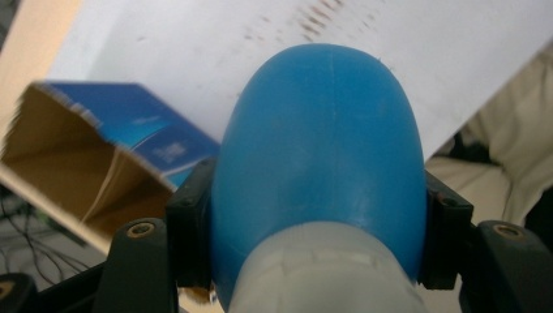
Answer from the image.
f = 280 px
measured depth of the bottle seen at (320, 162): 7 cm
the spot at pixel (314, 137) distance from lens: 7 cm
more distant: the spot at pixel (476, 106) or the spot at pixel (397, 223): The spot at pixel (476, 106)
estimated depth of the box seen at (98, 157): 38 cm
the spot at pixel (107, 142) camera range: 41 cm
closer one (the spot at pixel (30, 154), the spot at pixel (17, 224)): The spot at pixel (30, 154)
